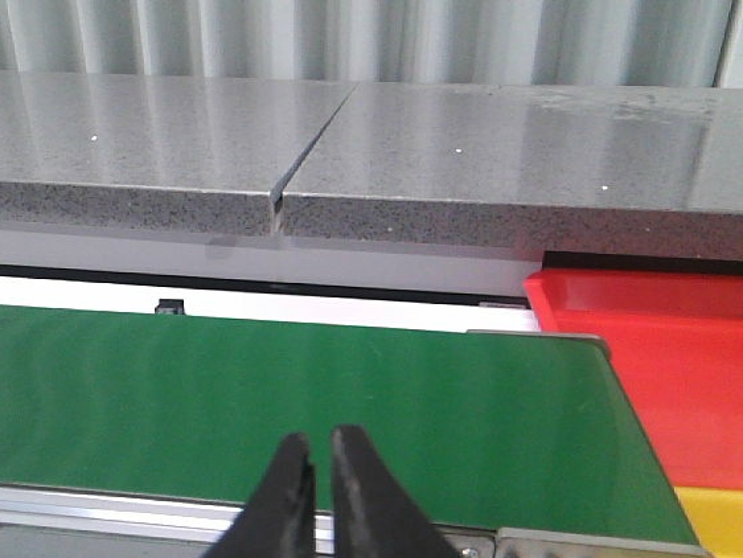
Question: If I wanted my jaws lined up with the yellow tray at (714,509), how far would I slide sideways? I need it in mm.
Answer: Right 190 millimetres.

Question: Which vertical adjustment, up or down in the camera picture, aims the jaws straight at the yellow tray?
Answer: Down.

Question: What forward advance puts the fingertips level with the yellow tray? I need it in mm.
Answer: Around 168 millimetres.

